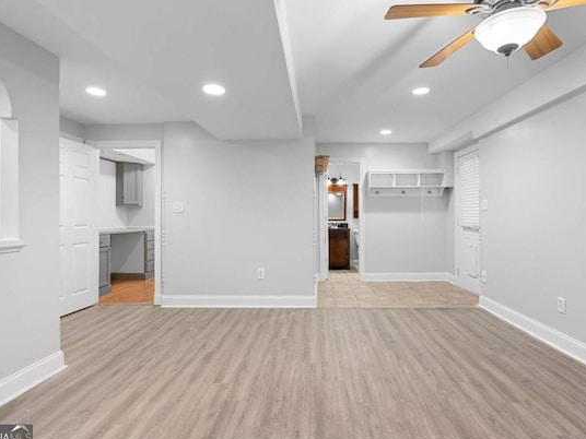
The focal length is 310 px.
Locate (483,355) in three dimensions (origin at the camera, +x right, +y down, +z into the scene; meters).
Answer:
(1.58, 1.12, 2.45)

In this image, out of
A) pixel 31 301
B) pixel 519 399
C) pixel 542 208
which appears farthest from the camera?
pixel 542 208

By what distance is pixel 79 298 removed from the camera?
13.0 feet

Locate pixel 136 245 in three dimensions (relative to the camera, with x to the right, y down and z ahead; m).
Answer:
(-2.83, 0.46, 5.81)

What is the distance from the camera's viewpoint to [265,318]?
11.5 ft

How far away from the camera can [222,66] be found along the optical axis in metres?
1.99

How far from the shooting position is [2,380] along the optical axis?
79.4 inches

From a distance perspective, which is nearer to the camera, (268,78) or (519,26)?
(519,26)

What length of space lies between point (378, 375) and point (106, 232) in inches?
174

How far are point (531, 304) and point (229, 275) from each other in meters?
3.35

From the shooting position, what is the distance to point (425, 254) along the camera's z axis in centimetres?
529

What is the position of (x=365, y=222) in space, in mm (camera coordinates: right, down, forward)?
(1296, 45, 5352)

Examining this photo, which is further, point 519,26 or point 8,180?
point 8,180

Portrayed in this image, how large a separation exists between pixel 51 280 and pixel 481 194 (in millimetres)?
4427

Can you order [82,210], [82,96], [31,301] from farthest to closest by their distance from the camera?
[82,210] → [82,96] → [31,301]

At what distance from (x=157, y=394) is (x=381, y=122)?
386 cm

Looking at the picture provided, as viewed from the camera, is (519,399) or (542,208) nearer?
(519,399)

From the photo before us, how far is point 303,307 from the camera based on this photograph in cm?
389

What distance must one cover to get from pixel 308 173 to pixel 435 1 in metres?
2.35

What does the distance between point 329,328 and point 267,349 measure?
776 millimetres

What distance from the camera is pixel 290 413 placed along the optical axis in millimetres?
1811

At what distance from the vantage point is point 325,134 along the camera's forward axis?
4825 millimetres

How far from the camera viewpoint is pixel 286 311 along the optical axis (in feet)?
12.3
